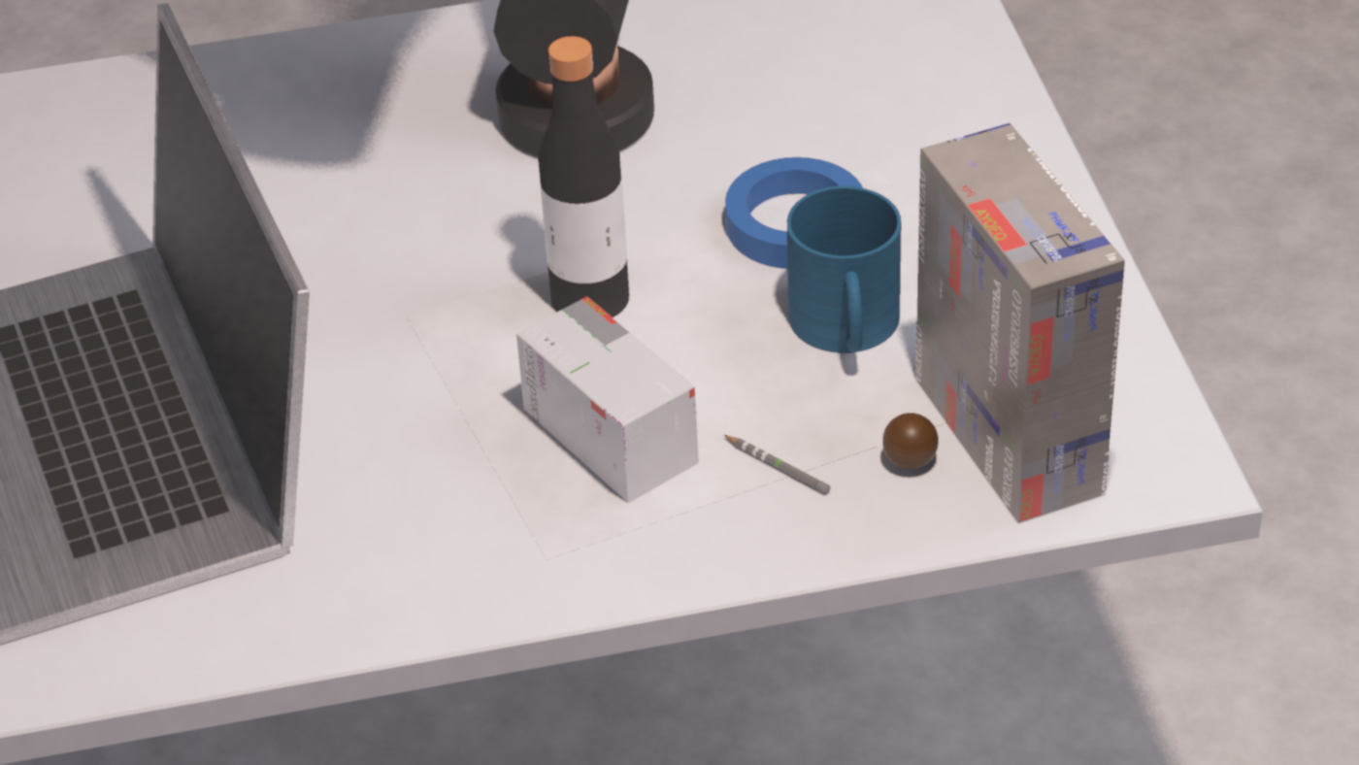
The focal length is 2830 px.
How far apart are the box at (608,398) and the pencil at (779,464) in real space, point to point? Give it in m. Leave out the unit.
0.14
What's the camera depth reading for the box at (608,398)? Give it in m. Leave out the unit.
1.96
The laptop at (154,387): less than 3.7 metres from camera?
yep
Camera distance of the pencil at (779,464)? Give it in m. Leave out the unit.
2.00
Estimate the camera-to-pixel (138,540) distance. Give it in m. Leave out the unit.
1.96
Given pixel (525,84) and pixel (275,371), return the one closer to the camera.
pixel (275,371)
